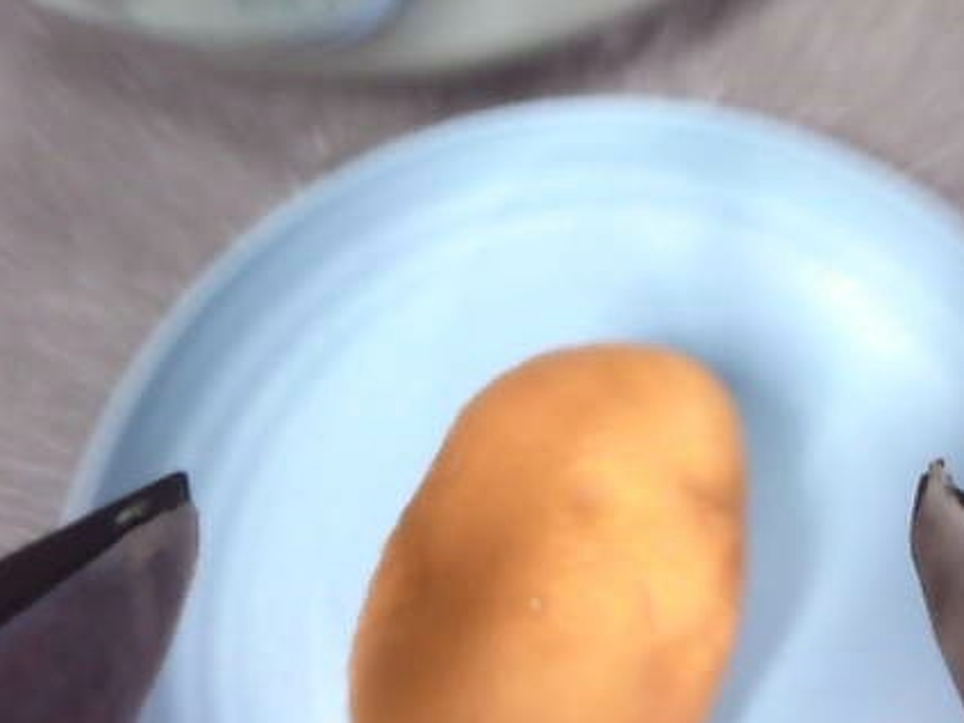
Find the gripper displacement, left-right and up-down in the camera view, that aligns it with the potato at (564, 580). In cm, please. Answer in JSON. Use signs: + is right and up. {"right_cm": 0.1, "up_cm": -2.0}
find the forward offset of the potato at (564, 580) from the fingertips along the gripper's axis
In cm, please. Answer in JSON. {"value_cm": 1.0}
Work out how far left or right the plate at (883, 333) is from the claw. In cm, please. Answer in JSON. Use signs: + is right. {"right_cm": 6.7}
Checking: how far is the plate at (883, 333) from my camera right now? In cm, please. Answer in JSON. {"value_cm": 21.2}
